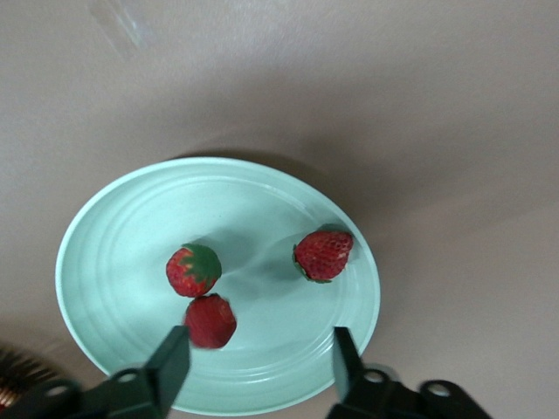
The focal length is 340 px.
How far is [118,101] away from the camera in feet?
0.607

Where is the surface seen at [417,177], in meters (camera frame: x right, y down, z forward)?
(0.083, -0.022, 0.205)

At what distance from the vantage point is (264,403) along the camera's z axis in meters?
0.251

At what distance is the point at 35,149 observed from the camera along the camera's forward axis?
0.641 ft

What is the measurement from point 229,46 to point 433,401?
17.6 cm

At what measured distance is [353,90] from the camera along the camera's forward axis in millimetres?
184

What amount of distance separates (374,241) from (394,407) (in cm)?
13.0

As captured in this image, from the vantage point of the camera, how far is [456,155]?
0.656 feet

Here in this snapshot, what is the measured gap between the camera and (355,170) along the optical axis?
203 millimetres

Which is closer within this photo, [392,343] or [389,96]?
[389,96]

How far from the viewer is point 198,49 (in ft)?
0.574

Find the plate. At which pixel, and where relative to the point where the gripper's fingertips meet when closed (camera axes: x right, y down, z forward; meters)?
[106,236], offset (-0.095, -0.048, 0.038)

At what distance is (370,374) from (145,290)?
168mm

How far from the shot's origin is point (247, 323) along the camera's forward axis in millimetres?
241

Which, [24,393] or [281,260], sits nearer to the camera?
[281,260]

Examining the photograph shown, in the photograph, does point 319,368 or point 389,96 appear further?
point 319,368

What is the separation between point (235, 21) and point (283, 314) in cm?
18.3

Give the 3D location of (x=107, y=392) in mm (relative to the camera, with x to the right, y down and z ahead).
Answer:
(-54, 56, 104)
